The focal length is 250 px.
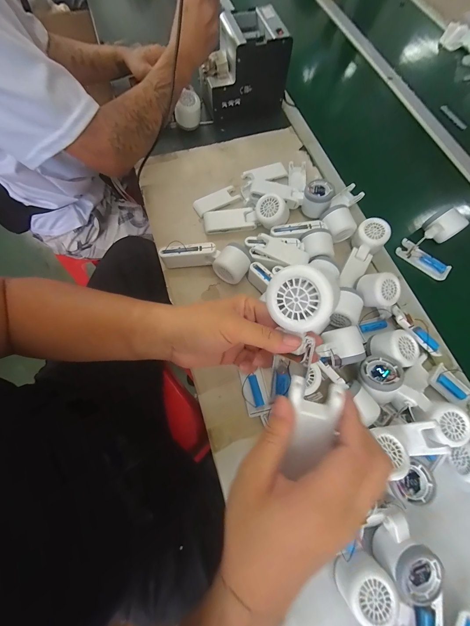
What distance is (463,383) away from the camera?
16.37 inches

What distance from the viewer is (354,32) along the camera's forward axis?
986 millimetres

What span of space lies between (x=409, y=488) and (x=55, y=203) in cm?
87.2

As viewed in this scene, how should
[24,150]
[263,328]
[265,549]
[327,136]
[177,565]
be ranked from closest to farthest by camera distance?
1. [265,549]
2. [263,328]
3. [177,565]
4. [24,150]
5. [327,136]

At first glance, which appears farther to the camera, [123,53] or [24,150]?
[123,53]

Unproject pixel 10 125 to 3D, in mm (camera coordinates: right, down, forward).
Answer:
(-355, -296, 395)

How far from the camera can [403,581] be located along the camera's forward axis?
0.939 ft

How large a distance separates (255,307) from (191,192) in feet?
1.336

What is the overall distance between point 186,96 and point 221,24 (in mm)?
164

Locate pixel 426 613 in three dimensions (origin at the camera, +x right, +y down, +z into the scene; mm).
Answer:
(235, 370, 308)

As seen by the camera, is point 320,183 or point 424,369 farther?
point 320,183

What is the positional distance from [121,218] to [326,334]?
0.633m

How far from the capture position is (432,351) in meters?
0.413

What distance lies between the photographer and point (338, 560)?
0.322 metres

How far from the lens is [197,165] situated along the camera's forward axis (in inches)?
22.78

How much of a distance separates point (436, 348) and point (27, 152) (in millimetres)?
781

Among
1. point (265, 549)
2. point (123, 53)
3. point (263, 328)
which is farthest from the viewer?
point (123, 53)

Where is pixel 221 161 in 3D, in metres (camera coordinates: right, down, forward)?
(-0.033, -0.357, 0.589)

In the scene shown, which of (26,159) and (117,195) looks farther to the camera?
(117,195)

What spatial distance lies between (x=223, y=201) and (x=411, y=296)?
427mm

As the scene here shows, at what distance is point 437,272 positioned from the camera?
497mm

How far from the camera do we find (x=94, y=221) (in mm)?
672

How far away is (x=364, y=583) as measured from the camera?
0.952 ft
